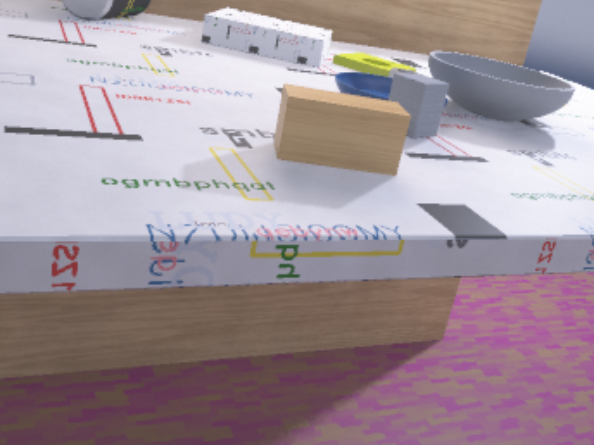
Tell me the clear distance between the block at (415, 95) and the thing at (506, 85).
98 millimetres
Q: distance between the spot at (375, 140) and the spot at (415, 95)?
136 millimetres
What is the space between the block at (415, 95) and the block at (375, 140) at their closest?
86 millimetres
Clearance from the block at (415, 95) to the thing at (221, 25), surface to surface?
233 millimetres
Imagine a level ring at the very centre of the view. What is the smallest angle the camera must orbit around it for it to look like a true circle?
67°
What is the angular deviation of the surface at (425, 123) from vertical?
1°
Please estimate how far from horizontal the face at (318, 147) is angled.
90°
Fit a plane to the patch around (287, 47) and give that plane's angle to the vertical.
0°
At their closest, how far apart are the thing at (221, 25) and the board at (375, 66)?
12 millimetres
